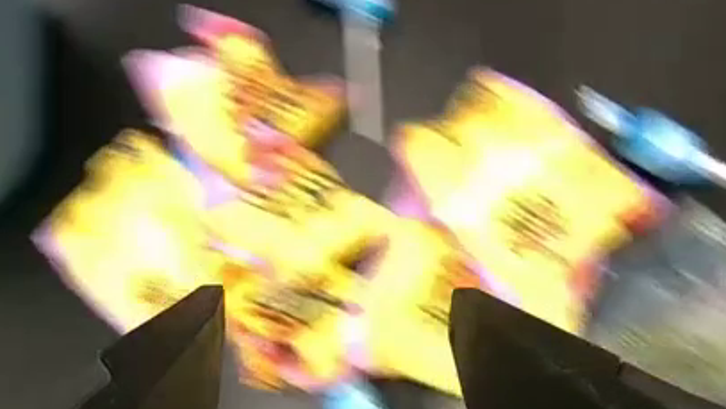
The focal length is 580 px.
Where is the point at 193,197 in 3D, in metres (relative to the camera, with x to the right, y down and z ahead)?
(-0.073, -0.003, 0.241)

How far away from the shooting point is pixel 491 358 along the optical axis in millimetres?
91

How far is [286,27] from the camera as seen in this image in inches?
10.92

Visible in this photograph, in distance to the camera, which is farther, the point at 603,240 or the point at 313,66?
the point at 313,66

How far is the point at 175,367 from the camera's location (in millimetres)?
72

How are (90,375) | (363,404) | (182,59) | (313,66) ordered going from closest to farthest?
(90,375)
(363,404)
(182,59)
(313,66)

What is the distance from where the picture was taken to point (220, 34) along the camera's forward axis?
240 mm

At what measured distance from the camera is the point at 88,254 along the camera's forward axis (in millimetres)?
246

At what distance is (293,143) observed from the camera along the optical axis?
0.767 feet

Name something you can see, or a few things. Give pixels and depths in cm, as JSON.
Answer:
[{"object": "yellow packets", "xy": [316, 254], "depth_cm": 21.0}]

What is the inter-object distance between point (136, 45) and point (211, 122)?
90 mm

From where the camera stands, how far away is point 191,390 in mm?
79

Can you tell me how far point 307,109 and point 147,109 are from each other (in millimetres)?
90

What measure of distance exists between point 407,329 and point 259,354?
0.183ft

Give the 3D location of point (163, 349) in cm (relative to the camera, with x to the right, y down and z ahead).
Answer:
(-2.7, 1.9, 7.5)

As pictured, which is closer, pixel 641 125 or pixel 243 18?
pixel 641 125

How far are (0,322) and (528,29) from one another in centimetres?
27.3

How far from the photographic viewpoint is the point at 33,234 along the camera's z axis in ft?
0.86
